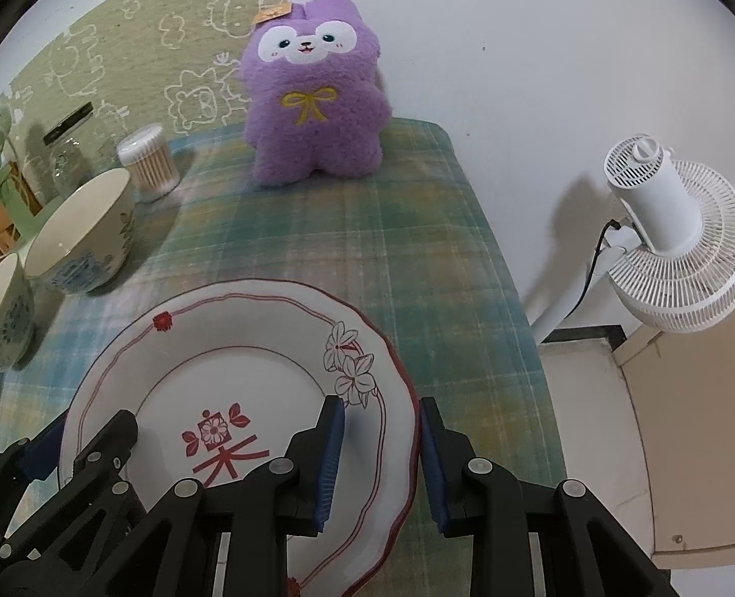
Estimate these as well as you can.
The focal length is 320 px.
Of the spot at pixel (404, 291) and the spot at pixel (194, 365), nearest the camera position is the spot at pixel (194, 365).
The difference in camera distance, the spot at pixel (580, 290) minus the spot at pixel (153, 410), is 29 cm.
The z-distance from the camera to the spot at pixel (510, 312) is 19 cm.
From the viewpoint of this photo, the spot at pixel (315, 237) is 23 cm away.
The spot at pixel (422, 289) is at a depth of 20 cm.
The segment joining the spot at pixel (153, 410) and the spot at pixel (580, 290) has a length of 54 cm.
